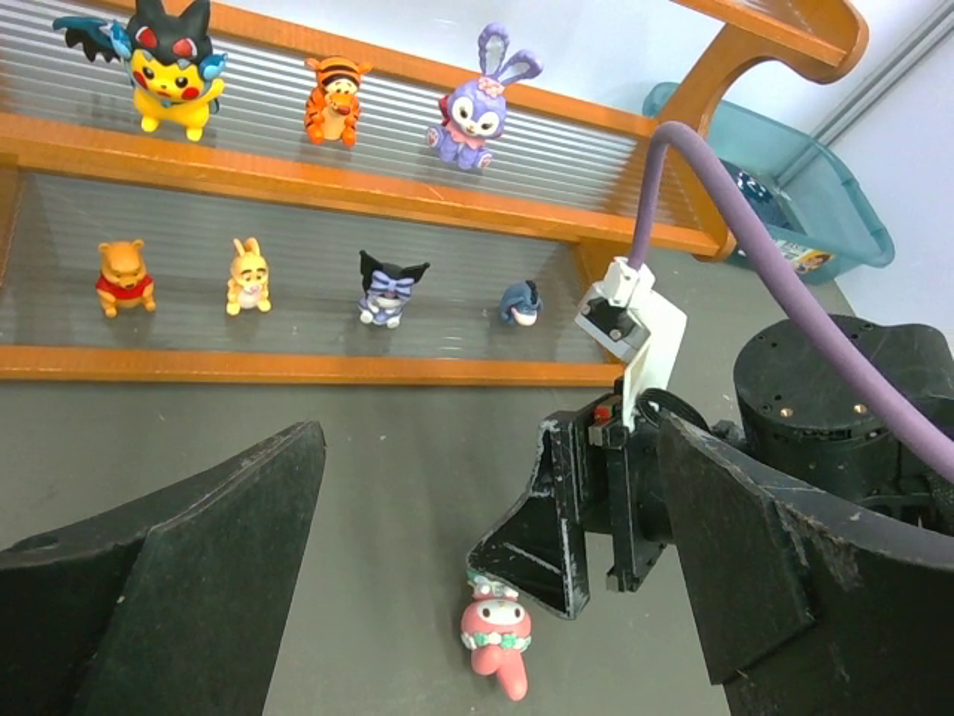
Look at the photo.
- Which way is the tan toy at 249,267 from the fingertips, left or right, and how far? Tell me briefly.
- Should be 15.9 centimeters left.
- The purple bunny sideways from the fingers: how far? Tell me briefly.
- My estimate is 0.9 centimeters left.
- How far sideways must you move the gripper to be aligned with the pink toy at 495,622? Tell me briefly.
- My estimate is 0.5 centimeters right.
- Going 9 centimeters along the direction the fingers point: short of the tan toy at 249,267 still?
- Yes
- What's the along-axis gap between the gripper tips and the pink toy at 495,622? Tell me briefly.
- About 2.2 centimeters, forward only.
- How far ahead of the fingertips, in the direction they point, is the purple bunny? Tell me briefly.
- The purple bunny is 24.8 centimeters ahead.
